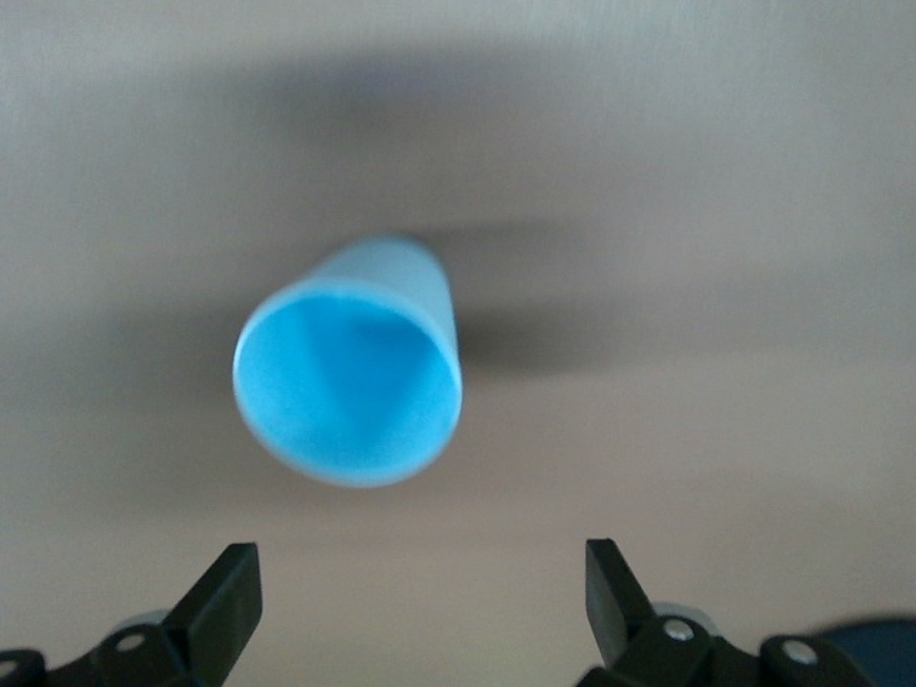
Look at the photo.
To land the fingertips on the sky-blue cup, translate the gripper 3.8 cm to the left, 3.9 cm up and 8.6 cm forward.
